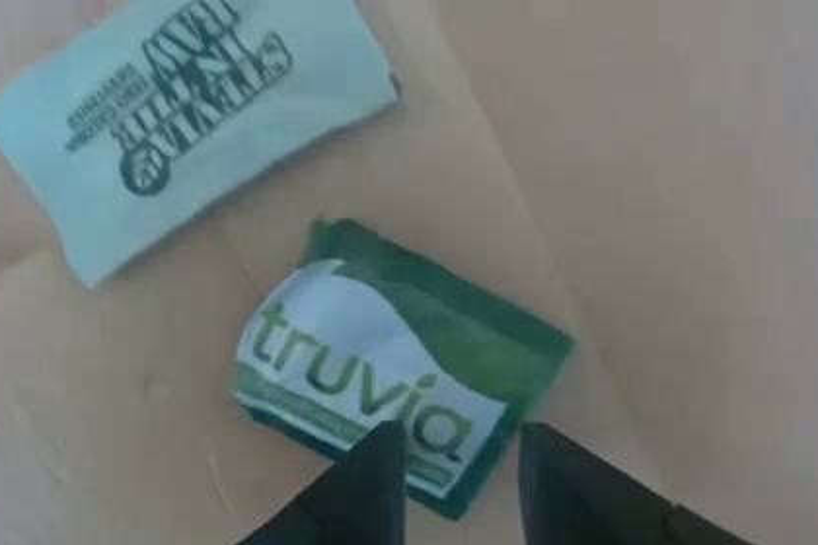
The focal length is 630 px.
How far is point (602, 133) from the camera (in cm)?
10.0
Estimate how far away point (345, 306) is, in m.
0.102
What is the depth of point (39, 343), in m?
0.107
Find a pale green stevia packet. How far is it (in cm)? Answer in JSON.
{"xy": [380, 341], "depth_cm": 10.2}
